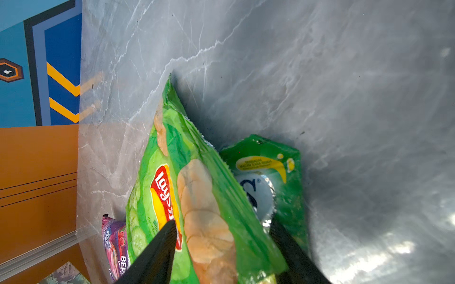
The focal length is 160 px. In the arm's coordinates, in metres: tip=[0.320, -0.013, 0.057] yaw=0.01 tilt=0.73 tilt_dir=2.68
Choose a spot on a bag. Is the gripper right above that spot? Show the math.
Bag: pixel (263, 162)
Spot straight below the gripper: (220, 228)
Gap right in the picture ≈ 0.013 m
Gap up in the picture ≈ 0.034 m
Picture right, in the arm's axes = (cos(yaw), sin(yaw)) = (cos(0.01), sin(0.01)) = (1.000, 0.010)
Picture up, in the arm's axes = (-sin(yaw), cos(yaw)) = (-0.010, 1.000)
Move = gap right × picture right + gap up × picture up = 0.013 × (1.000, 0.010) + 0.034 × (-0.010, 1.000) = (0.013, 0.034) m
New position = tip + move = (0.320, -0.013) + (0.013, 0.034) = (0.333, 0.021) m
Distance to move = √(0.013² + 0.034²) = 0.036 m
Lined up (within 0.02 m)? 0.036 ≥ 0.02, so no
